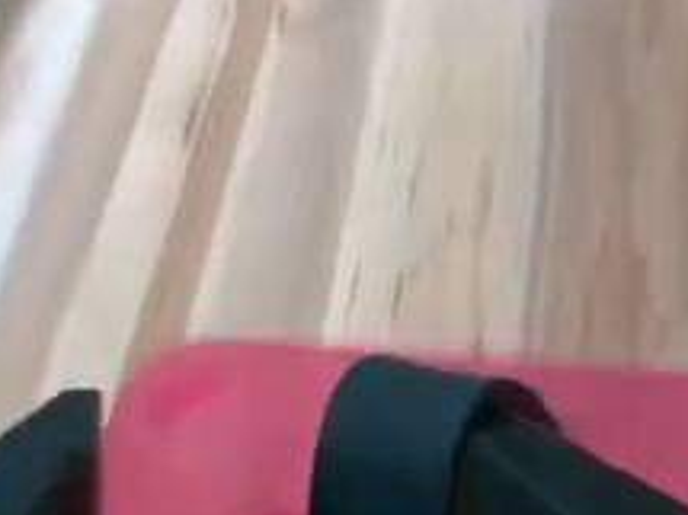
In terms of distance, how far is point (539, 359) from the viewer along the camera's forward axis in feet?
0.948

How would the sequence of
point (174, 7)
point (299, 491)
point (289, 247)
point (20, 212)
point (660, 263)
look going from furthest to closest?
1. point (174, 7)
2. point (20, 212)
3. point (289, 247)
4. point (660, 263)
5. point (299, 491)

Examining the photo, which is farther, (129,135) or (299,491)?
(129,135)

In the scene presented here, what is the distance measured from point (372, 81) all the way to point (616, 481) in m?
0.295

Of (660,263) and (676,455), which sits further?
(660,263)

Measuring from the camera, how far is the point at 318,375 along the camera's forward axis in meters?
0.229

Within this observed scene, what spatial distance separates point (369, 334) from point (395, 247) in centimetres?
3.2

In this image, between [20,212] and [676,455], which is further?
[20,212]

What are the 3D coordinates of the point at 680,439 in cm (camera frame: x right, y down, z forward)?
(6.6, 3.7, 21.9)

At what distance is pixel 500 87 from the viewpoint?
35.5 cm

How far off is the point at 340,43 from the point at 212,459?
0.622ft

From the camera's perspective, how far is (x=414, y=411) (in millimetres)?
108

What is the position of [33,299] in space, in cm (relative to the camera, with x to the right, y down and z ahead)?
(-10.5, 1.4, 34.0)

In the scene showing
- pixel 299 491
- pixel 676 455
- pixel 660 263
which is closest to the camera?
pixel 676 455

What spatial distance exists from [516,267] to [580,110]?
64mm

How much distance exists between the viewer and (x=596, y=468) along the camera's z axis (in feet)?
0.293

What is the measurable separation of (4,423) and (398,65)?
18.2 centimetres

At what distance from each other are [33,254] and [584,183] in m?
0.183

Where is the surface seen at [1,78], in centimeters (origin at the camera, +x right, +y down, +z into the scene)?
(-14.4, -7.6, 42.2)

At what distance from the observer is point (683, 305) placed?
0.292 metres

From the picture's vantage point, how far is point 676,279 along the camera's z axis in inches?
11.67

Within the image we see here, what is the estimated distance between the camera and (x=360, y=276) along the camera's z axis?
319mm

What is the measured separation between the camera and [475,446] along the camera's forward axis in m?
0.096
